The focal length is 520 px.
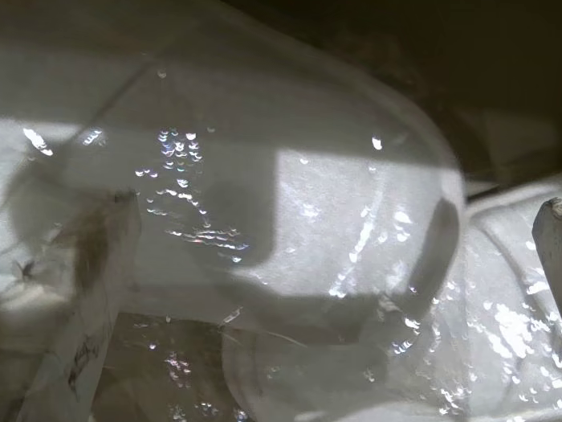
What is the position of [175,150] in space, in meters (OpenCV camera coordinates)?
(-0.030, -0.017, 0.150)

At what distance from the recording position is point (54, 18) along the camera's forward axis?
0.464 ft

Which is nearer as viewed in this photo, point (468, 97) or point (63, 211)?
point (63, 211)

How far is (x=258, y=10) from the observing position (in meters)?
0.207

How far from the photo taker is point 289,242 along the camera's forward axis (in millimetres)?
161

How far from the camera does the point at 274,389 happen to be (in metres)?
0.190

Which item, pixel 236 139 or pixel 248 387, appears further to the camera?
pixel 248 387

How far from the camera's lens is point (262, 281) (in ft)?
0.530

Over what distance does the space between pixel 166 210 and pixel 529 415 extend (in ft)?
0.555

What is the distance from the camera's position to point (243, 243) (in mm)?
158

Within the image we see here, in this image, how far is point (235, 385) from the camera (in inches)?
7.65

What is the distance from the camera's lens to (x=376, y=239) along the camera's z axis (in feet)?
0.554

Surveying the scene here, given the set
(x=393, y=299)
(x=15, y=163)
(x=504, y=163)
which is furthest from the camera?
(x=504, y=163)

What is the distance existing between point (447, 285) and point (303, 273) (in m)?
0.063

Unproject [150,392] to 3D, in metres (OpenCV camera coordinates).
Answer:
(-0.057, 0.079, 0.223)

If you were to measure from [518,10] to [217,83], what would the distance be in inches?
5.38

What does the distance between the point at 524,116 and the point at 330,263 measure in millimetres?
117

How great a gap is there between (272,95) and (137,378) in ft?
0.456

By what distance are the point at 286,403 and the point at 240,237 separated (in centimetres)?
7.4

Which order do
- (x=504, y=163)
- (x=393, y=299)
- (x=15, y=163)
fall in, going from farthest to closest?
(x=504, y=163) → (x=393, y=299) → (x=15, y=163)

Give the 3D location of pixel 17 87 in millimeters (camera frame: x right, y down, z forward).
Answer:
(-68, -32, 139)

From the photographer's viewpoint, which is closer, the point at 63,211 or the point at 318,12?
the point at 63,211

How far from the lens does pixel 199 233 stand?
0.507 feet
